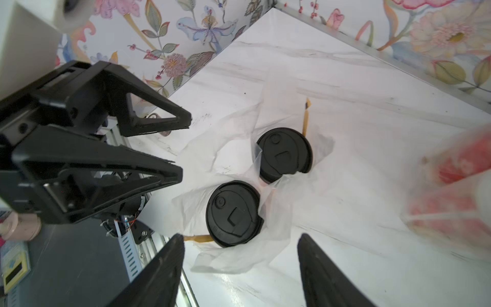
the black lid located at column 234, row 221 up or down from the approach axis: down
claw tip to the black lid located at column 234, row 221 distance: 139 mm
